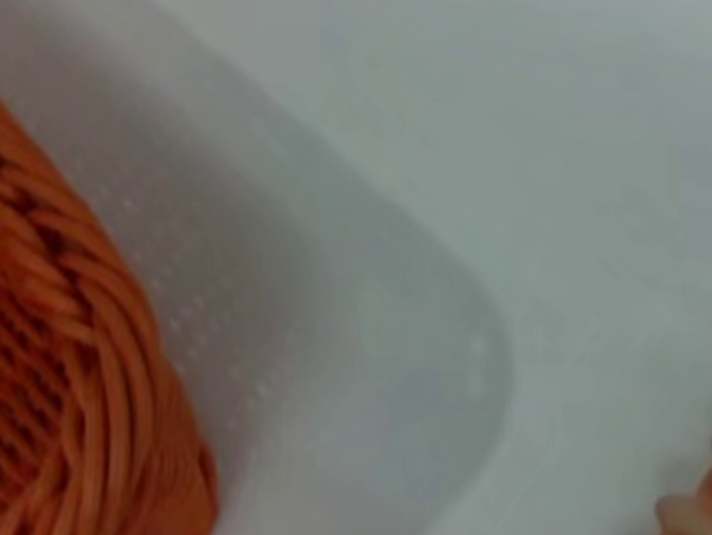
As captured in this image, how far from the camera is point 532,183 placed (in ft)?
0.87

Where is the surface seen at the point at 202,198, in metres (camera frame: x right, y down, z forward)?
(-0.040, -0.018, 0.306)

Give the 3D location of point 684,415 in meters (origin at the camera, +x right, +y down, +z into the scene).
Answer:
(0.068, 0.030, 0.230)

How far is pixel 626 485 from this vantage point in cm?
23.0

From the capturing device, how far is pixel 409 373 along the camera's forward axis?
26.0cm

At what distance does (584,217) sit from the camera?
25.7cm

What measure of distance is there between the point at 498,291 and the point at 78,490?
11.6 centimetres

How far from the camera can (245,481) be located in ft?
0.88

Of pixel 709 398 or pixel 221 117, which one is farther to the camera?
pixel 221 117

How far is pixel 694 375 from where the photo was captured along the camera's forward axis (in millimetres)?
232

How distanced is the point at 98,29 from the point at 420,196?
125mm

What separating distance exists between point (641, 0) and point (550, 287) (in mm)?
75

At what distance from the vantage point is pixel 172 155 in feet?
1.04

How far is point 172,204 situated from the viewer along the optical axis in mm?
309

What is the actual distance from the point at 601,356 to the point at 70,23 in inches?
7.77

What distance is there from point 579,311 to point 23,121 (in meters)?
0.18

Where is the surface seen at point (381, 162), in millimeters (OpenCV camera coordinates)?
(6, -26, 286)

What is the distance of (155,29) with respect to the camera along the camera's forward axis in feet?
1.10

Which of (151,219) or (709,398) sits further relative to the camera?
(151,219)

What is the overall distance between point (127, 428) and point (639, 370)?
113 mm
